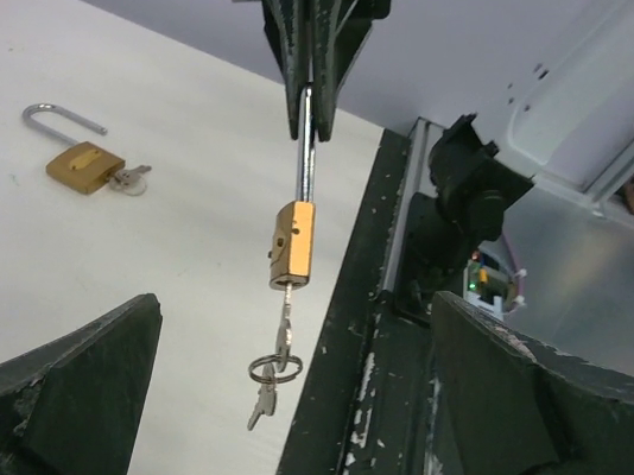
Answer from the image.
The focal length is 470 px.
Depth of the point at (474, 78) minus depth of the point at (386, 306)?
roughly 24.7 cm
Depth of the point at (404, 362) minus depth of the point at (14, 280)?
roughly 5.8 cm
Depth of the point at (170, 425) minus depth of the point at (441, 333)?
roughly 16.9 cm
What's the distance from my viewpoint to the point at (138, 264)?
roughly 38.8 cm
Not the pixel distance, the real one: how far is the point at (474, 78) from the point at (404, 362)?
roughly 47.0 cm
Determine the distance from the point at (441, 333) to the point at (386, 306).
roughly 30.4 cm
Quick check: how far is the point at (14, 280) from the point at (170, 425)?
roughly 16.5 cm
